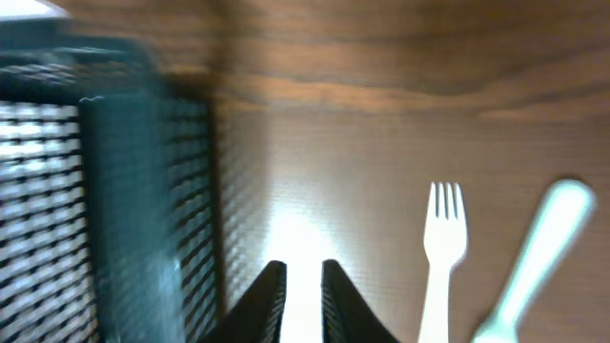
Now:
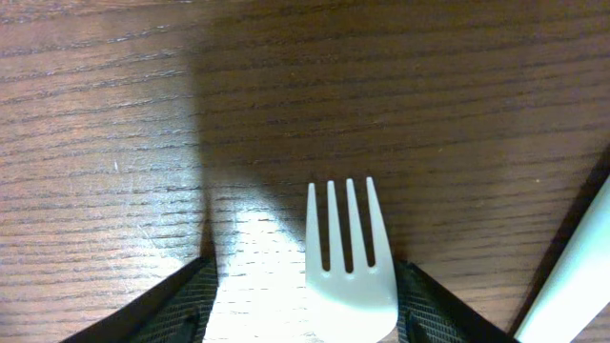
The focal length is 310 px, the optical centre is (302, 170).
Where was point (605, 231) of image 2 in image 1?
[542, 213]
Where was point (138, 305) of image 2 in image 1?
on the gripper
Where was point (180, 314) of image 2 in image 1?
on the gripper
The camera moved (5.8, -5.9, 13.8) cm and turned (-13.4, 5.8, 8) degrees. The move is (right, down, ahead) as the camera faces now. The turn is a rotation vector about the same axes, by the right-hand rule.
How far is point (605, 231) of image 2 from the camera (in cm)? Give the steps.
In image 1: (542, 213)
Lens distortion: small
Without the rotation = (542, 213) rotated by (13.4, -5.8, -8) degrees = (495, 110)
Parallax in y = 110 − 231 = -121 px
Pixels from centre = 110 − 170 = -60 px
Depth = (focal length × move down − pixels from centre × move ahead) ÷ parallax = (310 × (-5.9) − (-60) × 13.8) ÷ (-121) = (-1829 − (-828)) ÷ (-121) = -1001 ÷ (-121) = 8.3 cm
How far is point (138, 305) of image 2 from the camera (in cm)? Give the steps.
In image 1: it moves with the camera, so can't triangulate
Estimated depth ≈ 6.2 cm
